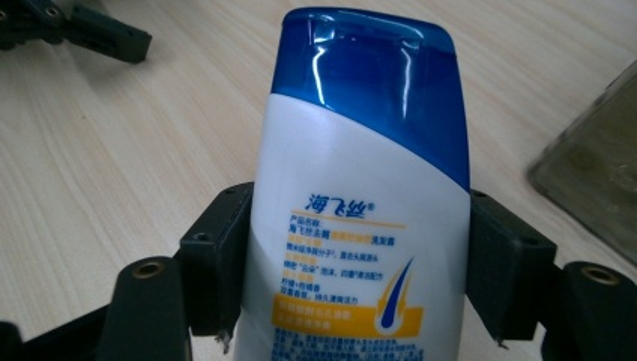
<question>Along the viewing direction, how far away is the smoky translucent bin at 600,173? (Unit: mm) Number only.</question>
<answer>123</answer>
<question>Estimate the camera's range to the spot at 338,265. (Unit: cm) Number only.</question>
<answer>7.0</answer>
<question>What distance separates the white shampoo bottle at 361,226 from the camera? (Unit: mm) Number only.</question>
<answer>70</answer>
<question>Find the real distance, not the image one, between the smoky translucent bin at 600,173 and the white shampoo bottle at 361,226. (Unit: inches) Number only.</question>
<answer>4.4</answer>
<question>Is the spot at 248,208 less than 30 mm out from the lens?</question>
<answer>no</answer>
